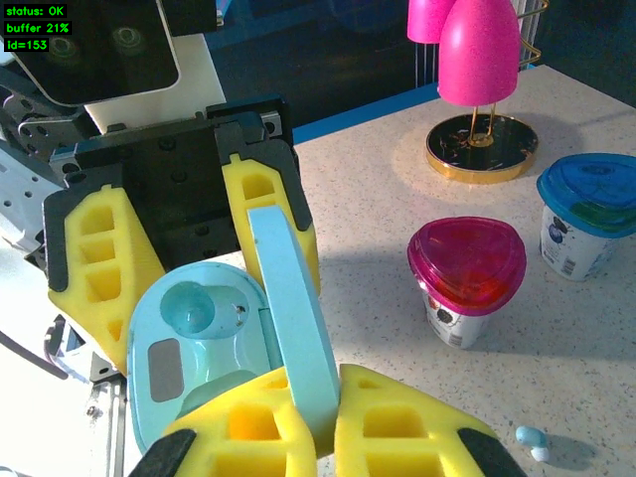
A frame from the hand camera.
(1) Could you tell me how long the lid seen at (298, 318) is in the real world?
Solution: 50 millimeters.
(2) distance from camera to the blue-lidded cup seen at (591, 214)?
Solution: 340 millimeters.
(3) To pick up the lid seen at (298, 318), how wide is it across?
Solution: 10 millimeters.
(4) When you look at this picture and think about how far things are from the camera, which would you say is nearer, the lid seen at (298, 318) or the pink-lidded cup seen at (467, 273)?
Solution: The lid.
